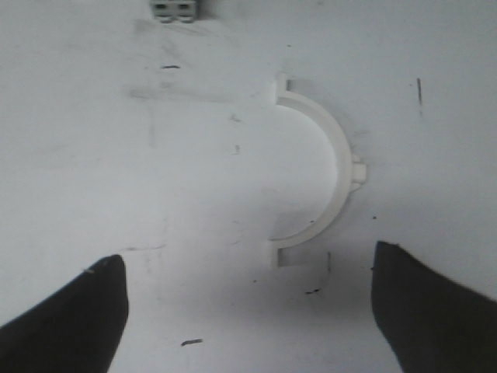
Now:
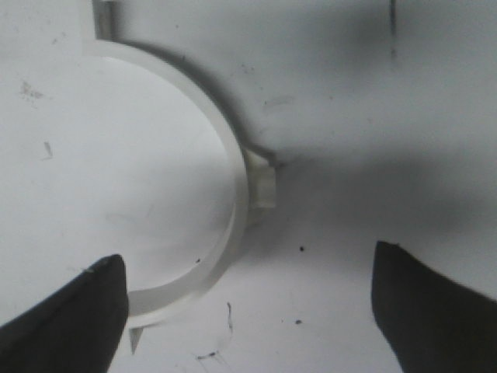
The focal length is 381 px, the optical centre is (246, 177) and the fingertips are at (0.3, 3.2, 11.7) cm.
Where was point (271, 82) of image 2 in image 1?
[358, 122]
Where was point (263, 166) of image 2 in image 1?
[358, 161]
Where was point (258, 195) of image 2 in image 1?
[355, 176]
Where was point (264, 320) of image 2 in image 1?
[350, 266]
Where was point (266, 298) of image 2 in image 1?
[352, 249]
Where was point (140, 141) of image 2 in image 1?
[288, 149]
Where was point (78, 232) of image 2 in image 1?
[244, 198]
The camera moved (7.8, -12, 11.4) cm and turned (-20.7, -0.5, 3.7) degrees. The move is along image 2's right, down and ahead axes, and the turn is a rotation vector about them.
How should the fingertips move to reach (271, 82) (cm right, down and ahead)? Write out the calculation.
In image 1: (358, 122)
Lens distortion: small
Without the rotation = (358, 122) rotated by (20.7, 0.5, -3.7) degrees = (368, -43)
Parallax in y = -43 − 82 = -125 px
Pixels from centre = -43 − 177 = -220 px
Depth = (focal length × move down − pixels from centre × move ahead) / parallax = (381 × (-12) − (-220) × 11.4) / (-125) = (-4572 − (-2508)) / (-125) = -2064 / (-125) = 16.5 cm
Right of the camera = (x − centre x) × depth / focal length = (271 − 246) × 16.5 / 381 = 1.1 cm
Down from the camera = (y − centre y) × depth / focal length = (82 − 177) × 16.5 / 381 = -4.1 cm
Offset = (right, down, depth) − fingertips = (1.1, -4.1, 16.5) − (0.3, 3.2, 11.7) = (0.8, -7.3, 4.8) cm
Between the fingers? no
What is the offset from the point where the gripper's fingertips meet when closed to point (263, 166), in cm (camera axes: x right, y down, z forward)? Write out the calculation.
In image 1: (358, 161)
Lens distortion: small
Without the rotation = (358, 161) rotated by (20.7, 0.5, -3.7) degrees = (366, 6)
Parallax in y = 6 − 166 = -160 px
Pixels from centre = 6 − 177 = -171 px
Depth = (focal length × move down − pixels from centre × move ahead) / parallax = (381 × (-12) − (-171) × 11.4) / (-160) = (-4572 − (-1949.4)) / (-160) = -2622.6 / (-160) = 16.4 cm
Right of the camera = (x − centre x) × depth / focal length = (263 − 246) × 16.4 / 381 = 0.7 cm
Down from the camera = (y − centre y) × depth / focal length = (166 − 177) × 16.4 / 381 = -0.5 cm
Offset = (right, down, depth) − fingertips = (0.7, -0.5, 16.4) − (0.3, 3.2, 11.7) = (0.4, -3.7, 4.7) cm
Between the fingers? no
